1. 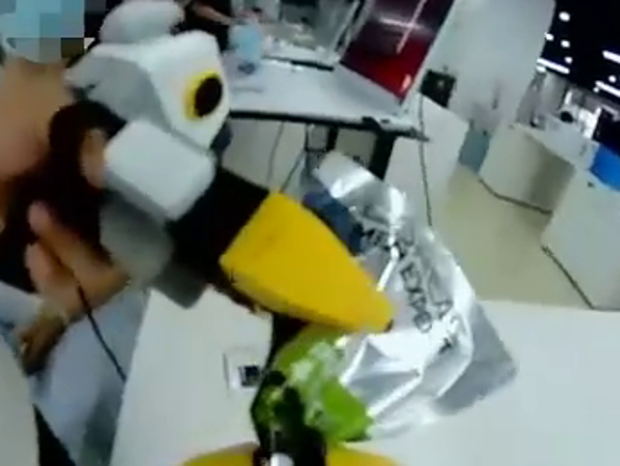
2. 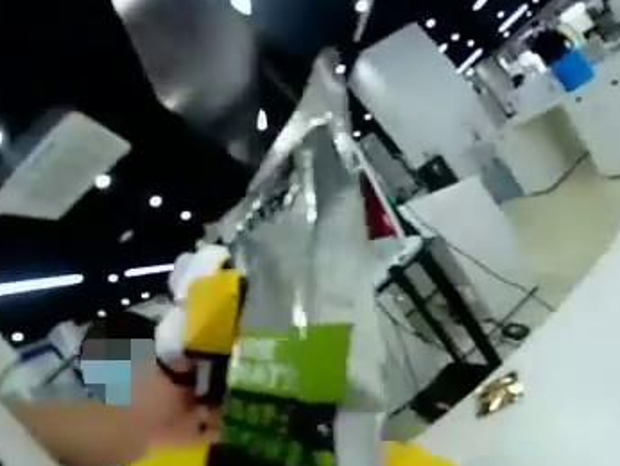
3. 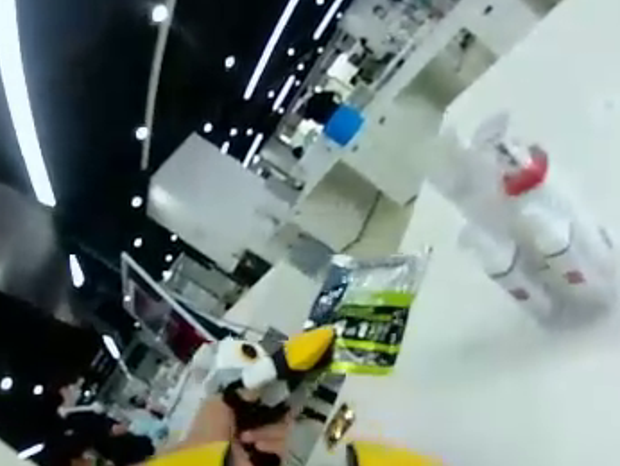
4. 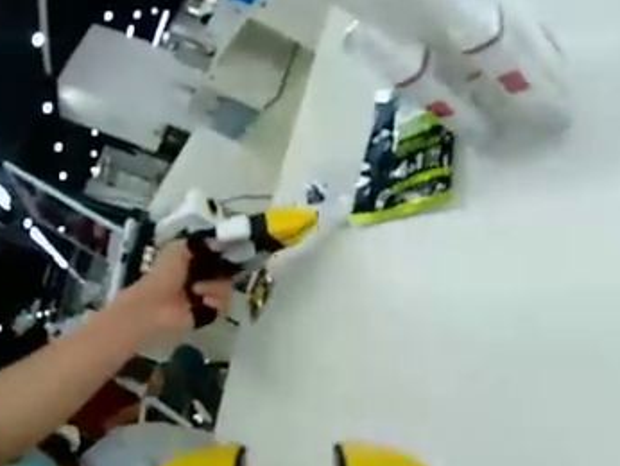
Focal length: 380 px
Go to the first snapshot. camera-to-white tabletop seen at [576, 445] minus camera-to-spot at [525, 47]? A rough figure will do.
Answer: -3.18 m
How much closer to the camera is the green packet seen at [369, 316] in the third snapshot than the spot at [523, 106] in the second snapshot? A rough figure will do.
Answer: 2.63 m
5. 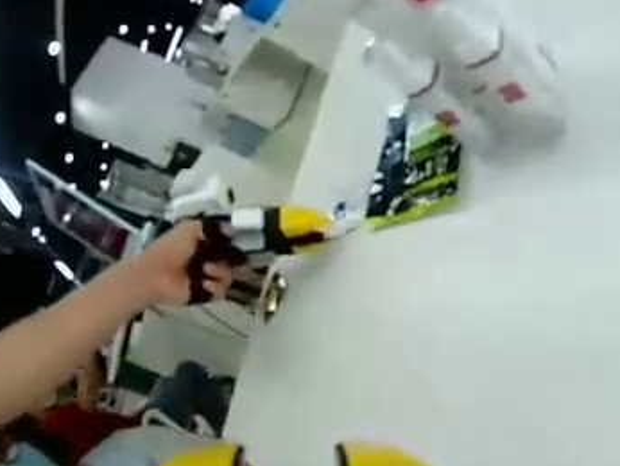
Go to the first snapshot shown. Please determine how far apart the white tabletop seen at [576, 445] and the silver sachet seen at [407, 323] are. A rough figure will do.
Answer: 0.38 m
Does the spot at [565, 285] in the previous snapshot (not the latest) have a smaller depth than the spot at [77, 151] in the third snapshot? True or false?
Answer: True
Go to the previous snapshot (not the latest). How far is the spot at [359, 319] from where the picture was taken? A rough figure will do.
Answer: 0.30 m
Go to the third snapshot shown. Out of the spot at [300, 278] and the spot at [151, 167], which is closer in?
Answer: The spot at [300, 278]
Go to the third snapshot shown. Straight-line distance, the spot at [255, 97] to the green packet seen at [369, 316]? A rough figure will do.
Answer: 5.92 m
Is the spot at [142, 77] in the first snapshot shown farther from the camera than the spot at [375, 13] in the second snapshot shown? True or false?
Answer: False
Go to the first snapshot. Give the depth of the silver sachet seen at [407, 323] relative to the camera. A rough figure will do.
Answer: 0.11 m
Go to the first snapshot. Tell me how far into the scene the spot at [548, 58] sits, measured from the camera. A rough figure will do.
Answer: 4.04 m
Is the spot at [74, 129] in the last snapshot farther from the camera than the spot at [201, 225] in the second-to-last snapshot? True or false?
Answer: True
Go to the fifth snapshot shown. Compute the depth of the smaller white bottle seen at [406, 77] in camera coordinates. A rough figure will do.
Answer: 0.23 m
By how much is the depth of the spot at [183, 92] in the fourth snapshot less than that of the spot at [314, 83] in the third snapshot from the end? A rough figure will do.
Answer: 1.39 m
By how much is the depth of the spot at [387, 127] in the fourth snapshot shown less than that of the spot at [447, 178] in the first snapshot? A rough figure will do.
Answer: 1.64 m
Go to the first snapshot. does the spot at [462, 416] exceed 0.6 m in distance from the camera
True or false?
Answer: False
